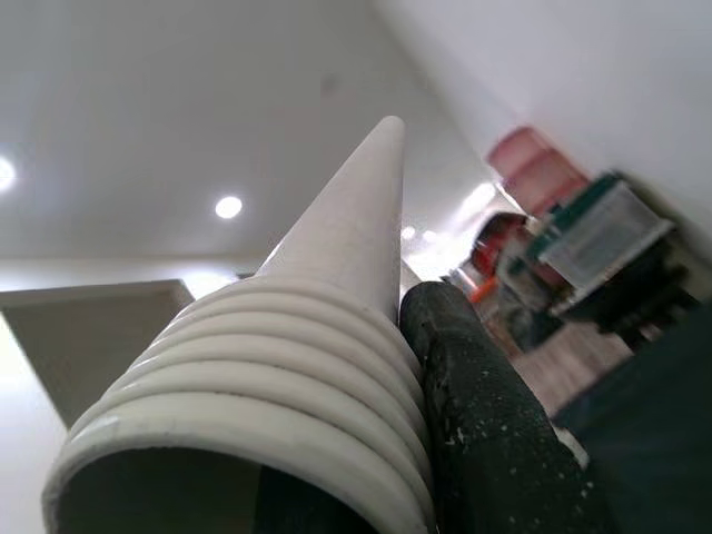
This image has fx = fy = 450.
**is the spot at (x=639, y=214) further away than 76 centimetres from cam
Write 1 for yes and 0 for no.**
1

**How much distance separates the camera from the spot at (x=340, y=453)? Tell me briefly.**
Somewhere near 6.1 centimetres.

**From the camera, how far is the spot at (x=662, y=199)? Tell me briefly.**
89.0 centimetres or so.

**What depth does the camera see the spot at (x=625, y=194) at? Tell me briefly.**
Depth: 100.3 centimetres.

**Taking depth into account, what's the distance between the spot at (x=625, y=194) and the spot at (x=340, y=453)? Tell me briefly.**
113.8 centimetres

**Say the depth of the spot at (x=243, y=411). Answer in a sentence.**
The camera is 6.1 centimetres from the spot at (x=243, y=411).

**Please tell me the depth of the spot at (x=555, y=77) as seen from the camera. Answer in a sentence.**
It's roughly 85.1 centimetres from the lens.

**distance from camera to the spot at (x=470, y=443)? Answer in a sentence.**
It's about 6.6 centimetres away.

